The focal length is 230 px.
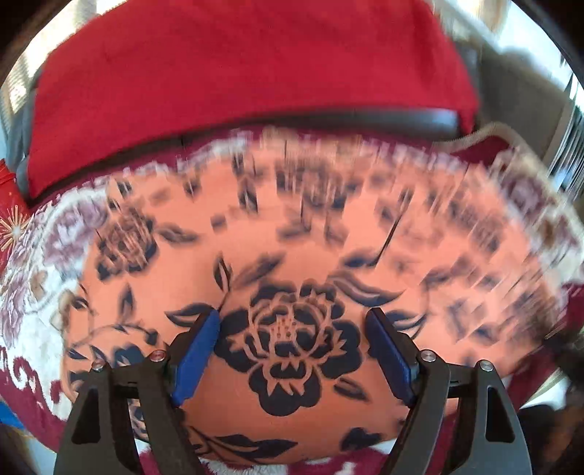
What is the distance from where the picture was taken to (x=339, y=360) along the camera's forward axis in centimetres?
10.4

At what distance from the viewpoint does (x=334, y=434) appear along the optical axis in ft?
0.260

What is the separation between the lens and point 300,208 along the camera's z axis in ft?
0.552

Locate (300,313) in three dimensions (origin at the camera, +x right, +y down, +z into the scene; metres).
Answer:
(0.005, 0.036, 0.120)

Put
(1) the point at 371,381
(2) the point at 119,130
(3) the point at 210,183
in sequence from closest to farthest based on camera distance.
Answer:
(1) the point at 371,381, (3) the point at 210,183, (2) the point at 119,130

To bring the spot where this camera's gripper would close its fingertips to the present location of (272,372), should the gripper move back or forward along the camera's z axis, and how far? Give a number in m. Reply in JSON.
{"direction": "back", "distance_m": 0.030}

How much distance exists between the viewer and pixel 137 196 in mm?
189

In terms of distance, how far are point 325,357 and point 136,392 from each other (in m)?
0.091

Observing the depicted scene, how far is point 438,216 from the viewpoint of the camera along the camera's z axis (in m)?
0.174

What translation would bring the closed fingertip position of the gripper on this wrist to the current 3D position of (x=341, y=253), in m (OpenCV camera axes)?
(0.034, -0.031, 0.017)

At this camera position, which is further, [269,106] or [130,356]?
[269,106]

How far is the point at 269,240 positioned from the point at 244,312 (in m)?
0.052

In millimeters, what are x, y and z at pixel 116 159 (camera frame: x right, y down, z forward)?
(-370, -188, 340)

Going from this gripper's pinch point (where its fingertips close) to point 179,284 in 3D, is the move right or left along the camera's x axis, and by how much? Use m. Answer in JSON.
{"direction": "left", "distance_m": 0.073}

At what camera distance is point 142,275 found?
138mm

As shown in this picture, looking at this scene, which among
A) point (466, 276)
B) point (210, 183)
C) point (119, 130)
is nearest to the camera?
point (466, 276)

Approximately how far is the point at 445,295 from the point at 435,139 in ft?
1.572

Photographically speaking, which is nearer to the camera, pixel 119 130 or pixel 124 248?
pixel 124 248

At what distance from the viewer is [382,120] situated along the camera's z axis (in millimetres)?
386

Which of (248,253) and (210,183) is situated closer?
(248,253)

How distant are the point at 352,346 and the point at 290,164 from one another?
164mm

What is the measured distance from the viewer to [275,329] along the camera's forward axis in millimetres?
114

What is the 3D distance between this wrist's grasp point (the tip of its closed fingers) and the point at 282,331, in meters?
0.021

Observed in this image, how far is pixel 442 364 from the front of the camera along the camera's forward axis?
0.061 metres

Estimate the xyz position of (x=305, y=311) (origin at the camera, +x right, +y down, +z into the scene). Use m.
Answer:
(0.008, 0.036, 0.121)

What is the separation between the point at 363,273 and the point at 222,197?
0.400 ft

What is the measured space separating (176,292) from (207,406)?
0.075 meters
